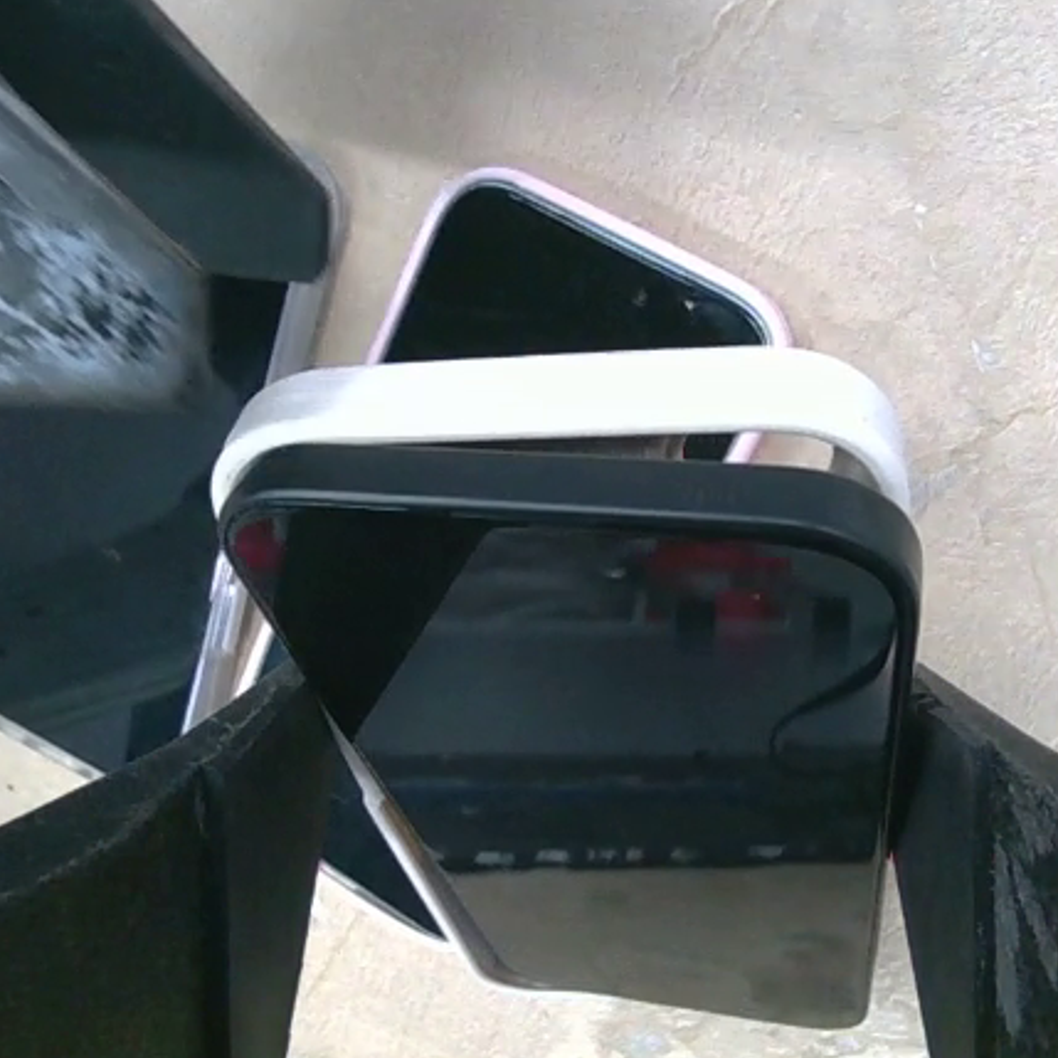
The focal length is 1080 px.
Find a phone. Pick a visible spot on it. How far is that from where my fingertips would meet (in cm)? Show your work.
Where the fingertips would meet: pixel (610, 684), depth ≈ 15.0 cm
Phone: pixel (612, 679), depth ≈ 11.6 cm
Ahead = object depth - fingertip depth = 11.6 - 15.0 = -3.4 cm
Right of the fingertips ≈ 0.1 cm
Down from the fingertips ≈ -0.4 cm
Total distance = √(ahead² + right² + down²) = √((-3.4)² + 0.1² + (-0.4)²) = 3.4 cm
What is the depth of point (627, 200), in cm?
20.3
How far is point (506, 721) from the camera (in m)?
0.125
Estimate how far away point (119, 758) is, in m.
0.247
